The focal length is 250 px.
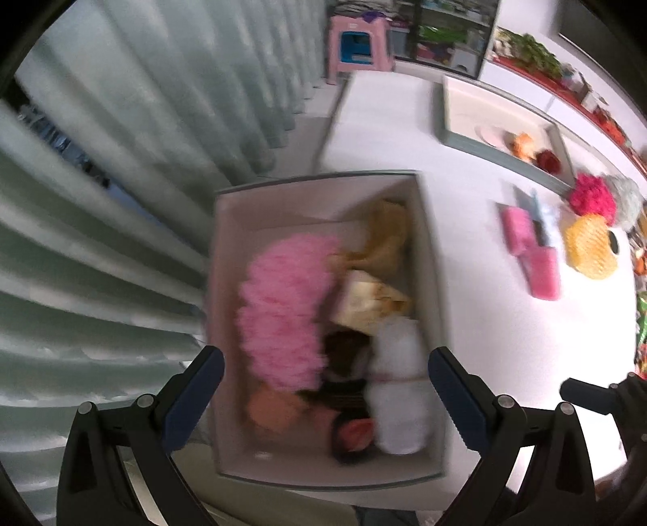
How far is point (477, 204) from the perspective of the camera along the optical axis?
0.937 ft

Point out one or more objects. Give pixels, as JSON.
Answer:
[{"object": "box", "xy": [227, 259]}, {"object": "cream pouch", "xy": [366, 302]}]

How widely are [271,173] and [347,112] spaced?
74.2cm

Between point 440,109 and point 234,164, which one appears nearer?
point 440,109

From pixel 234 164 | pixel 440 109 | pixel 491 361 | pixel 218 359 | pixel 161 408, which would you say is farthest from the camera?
pixel 234 164

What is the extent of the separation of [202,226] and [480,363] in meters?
0.67

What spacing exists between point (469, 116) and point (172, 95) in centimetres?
61.2

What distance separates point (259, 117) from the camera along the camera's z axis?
79.4cm

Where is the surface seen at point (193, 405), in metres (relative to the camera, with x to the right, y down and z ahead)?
(-0.046, 0.046, 0.071)

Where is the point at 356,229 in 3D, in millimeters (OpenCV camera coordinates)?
(42, -61, 318)

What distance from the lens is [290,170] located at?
1026 mm

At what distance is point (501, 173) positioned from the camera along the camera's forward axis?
0.30 m

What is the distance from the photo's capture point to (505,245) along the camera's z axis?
0.27 meters

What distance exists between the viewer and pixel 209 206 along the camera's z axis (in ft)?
2.16

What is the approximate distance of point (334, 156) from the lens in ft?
1.06

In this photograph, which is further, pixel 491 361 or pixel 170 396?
pixel 491 361

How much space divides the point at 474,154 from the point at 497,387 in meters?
0.34

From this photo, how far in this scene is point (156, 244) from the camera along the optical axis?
1.396ft
